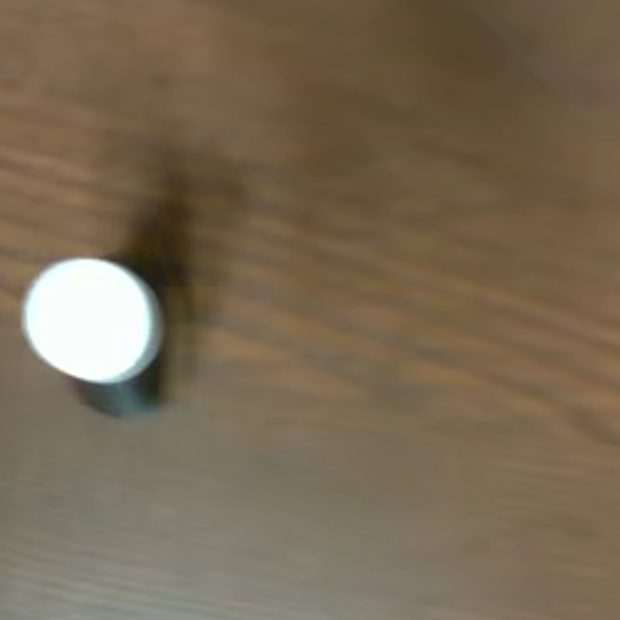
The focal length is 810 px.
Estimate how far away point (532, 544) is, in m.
0.323
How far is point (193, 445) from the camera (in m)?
0.312
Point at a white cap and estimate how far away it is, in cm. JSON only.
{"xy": [95, 314], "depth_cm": 19.6}
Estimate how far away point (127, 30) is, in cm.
30.7
